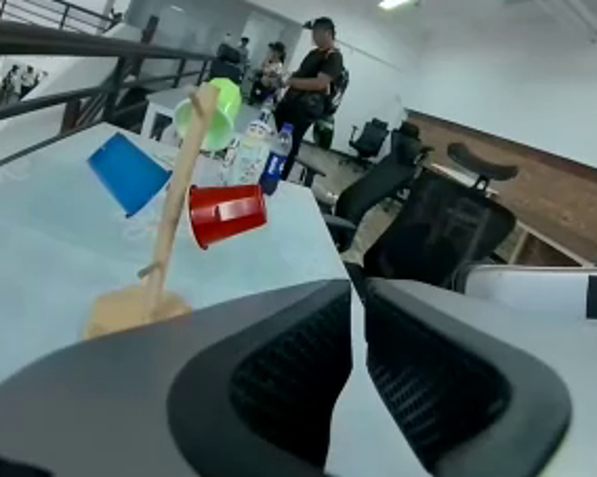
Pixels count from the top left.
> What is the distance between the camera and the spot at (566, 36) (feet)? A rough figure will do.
The distance from the camera to the spot at (566, 36) is 8 feet.
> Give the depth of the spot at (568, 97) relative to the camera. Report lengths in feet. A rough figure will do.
The spot at (568, 97) appears at a camera distance of 8 feet.
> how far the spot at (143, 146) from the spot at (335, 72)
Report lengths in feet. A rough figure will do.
From the spot at (143, 146) to the spot at (335, 72) it is 6 feet.
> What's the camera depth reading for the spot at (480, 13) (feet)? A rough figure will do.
In camera coordinates, the spot at (480, 13) has a depth of 11 feet.
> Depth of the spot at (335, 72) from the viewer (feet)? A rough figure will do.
The estimated depth of the spot at (335, 72) from the camera is 8 feet.
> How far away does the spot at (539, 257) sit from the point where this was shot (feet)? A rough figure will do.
The picture puts the spot at (539, 257) at a depth of 10 feet.
